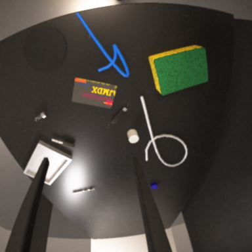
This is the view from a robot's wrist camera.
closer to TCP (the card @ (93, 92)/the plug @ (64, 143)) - the card
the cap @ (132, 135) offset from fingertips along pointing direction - 15.6 centimeters
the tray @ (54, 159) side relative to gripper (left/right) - left
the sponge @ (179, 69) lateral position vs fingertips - 15.9 centimeters to the right
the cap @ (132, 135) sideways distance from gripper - 8.6 centimeters to the right
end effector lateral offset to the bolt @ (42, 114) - 11.4 centimeters to the left
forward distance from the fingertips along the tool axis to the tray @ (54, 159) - 17.7 centimeters
